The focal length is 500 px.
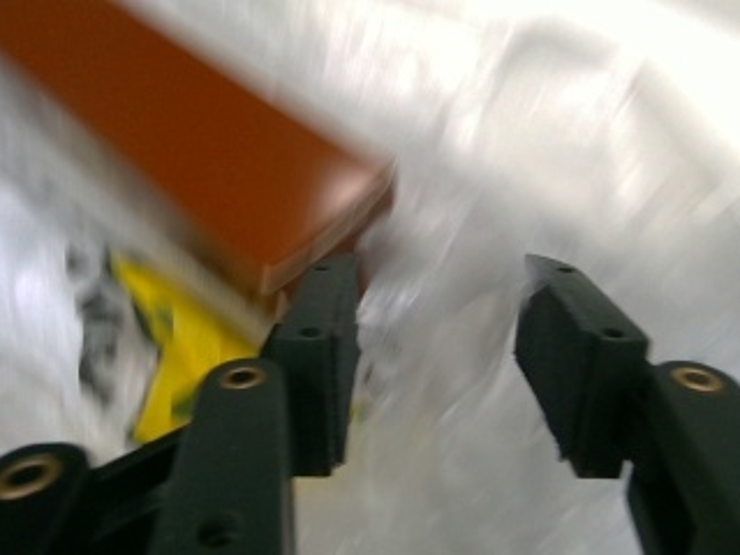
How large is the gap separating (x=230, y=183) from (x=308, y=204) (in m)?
0.026

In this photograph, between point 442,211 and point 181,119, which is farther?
point 442,211

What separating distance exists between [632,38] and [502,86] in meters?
0.083

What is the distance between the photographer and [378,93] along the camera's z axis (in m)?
0.227

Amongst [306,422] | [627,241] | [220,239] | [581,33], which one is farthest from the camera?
[581,33]

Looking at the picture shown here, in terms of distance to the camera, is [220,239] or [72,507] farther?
[220,239]

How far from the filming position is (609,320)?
74 mm

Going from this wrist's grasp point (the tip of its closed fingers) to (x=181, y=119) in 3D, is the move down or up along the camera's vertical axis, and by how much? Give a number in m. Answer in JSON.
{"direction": "up", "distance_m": 0.055}

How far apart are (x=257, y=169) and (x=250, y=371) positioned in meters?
0.078

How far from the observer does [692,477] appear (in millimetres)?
53

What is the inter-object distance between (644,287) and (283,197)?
0.406ft

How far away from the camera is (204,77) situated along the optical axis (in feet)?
0.552

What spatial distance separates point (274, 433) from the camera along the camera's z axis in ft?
0.194

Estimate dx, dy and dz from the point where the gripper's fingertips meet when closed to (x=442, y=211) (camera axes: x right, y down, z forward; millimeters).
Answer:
(14, -32, 79)

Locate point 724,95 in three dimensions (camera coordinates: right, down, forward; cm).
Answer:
(16.3, -8.4, 22.2)

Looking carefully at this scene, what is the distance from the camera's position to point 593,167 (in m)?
0.199

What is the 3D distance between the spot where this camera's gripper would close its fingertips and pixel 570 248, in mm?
90

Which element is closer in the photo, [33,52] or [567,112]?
[33,52]

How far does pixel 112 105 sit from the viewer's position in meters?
0.166

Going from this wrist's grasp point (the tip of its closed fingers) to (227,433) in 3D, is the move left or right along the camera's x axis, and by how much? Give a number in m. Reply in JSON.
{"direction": "left", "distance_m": 0.031}

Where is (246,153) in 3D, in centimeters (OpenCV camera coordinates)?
(-3.4, -3.4, 14.1)

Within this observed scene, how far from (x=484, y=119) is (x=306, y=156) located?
0.357 feet

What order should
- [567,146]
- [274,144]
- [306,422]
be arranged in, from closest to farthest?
[306,422] < [274,144] < [567,146]

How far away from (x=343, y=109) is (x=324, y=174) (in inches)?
4.11

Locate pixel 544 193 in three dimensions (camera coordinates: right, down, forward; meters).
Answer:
(0.068, -0.033, 0.193)

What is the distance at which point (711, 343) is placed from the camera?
0.524 ft

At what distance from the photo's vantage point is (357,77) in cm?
23.3
